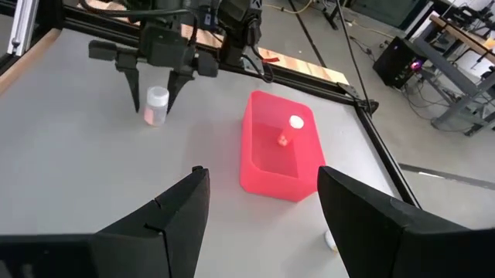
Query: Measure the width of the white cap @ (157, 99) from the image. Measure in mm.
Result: Around 30 millimetres.
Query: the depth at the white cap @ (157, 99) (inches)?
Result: Around 15.0 inches.
